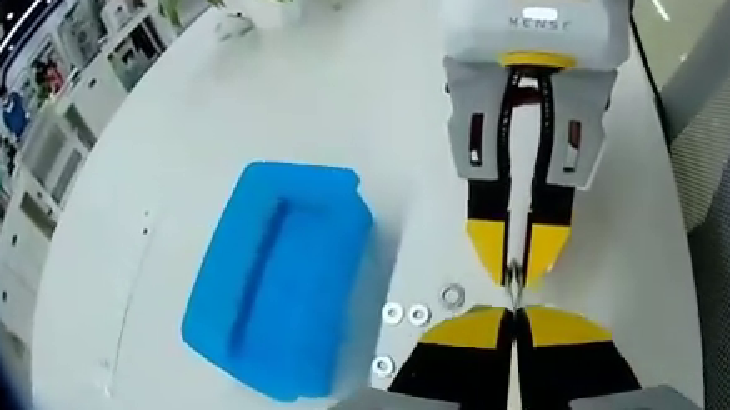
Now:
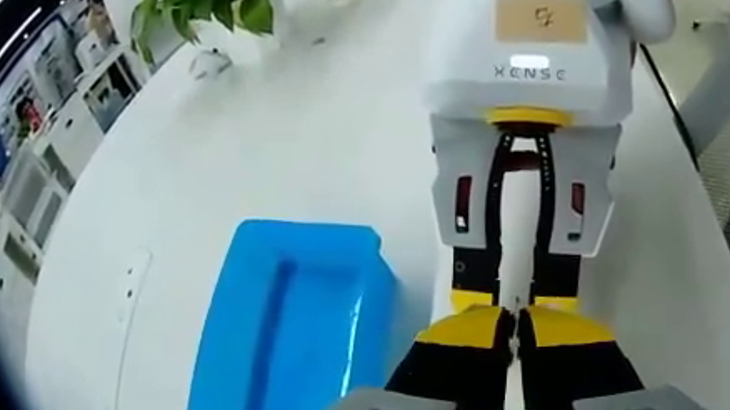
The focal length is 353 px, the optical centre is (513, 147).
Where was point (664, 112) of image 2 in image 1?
[646, 92]
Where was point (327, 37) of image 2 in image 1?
[345, 3]
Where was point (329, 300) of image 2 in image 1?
[315, 234]
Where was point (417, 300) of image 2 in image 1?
[386, 234]
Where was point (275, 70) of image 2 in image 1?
[295, 33]
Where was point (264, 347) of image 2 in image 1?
[256, 273]
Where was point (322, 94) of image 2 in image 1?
[334, 56]
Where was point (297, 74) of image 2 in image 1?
[314, 37]
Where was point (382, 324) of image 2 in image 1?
[354, 255]
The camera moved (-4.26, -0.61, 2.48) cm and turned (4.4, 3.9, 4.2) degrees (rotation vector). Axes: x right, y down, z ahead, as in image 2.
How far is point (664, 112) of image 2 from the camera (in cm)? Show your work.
Same point in image 1: (646, 92)
Lens distortion: too large to triangulate
Depth by eye ≈ 33.6 cm
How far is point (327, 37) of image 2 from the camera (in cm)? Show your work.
Same point in image 1: (345, 3)
Lens distortion: too large to triangulate
Depth by eye ≈ 51.6 cm
